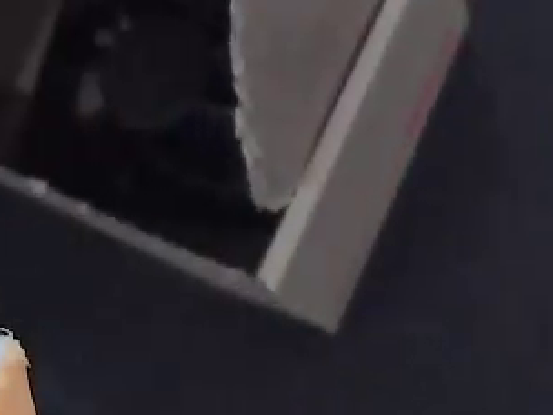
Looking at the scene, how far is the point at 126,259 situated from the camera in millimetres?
377

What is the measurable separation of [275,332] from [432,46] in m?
0.11

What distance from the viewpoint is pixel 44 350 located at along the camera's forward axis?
14.81 inches

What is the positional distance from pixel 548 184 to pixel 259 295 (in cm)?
11.4

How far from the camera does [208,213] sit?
359mm

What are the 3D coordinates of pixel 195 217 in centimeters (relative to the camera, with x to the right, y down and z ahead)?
(-2.9, 0.4, 36.0)

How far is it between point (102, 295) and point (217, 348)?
0.05 metres

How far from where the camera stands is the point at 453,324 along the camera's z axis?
13.46 inches

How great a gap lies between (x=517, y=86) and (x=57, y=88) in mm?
172

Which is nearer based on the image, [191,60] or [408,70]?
[408,70]

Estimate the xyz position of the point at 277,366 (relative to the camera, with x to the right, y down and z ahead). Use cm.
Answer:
(0.0, 5.6, 35.3)

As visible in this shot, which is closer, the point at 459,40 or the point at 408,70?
the point at 408,70

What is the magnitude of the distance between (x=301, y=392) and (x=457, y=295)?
0.06 meters

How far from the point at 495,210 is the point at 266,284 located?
0.11 metres

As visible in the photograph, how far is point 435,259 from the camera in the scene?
0.35 metres

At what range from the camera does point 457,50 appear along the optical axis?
1.196ft

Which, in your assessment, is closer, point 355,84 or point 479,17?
point 355,84

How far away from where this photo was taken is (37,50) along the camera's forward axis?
0.41 metres

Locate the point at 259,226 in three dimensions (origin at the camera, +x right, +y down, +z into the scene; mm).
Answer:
(-6, 7, 358)

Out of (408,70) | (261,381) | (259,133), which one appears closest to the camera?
(259,133)

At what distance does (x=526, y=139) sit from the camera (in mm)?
352

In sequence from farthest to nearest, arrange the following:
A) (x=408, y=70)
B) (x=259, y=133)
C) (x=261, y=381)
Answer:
(x=261, y=381) > (x=408, y=70) > (x=259, y=133)

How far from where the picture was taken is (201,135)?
13.93 inches
